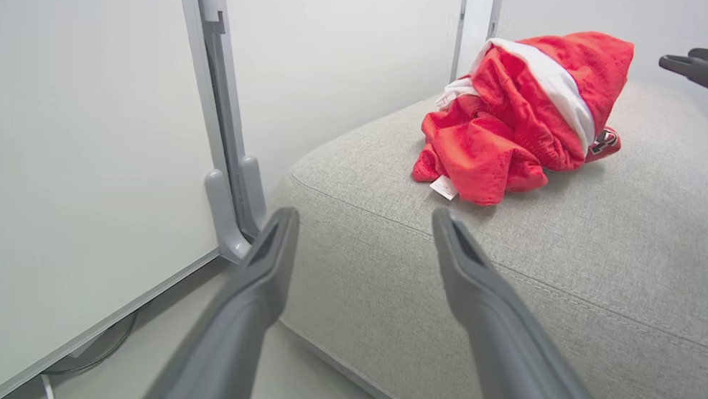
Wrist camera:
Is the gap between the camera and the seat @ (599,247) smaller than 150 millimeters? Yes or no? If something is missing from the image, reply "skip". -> No.
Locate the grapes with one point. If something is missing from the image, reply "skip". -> skip
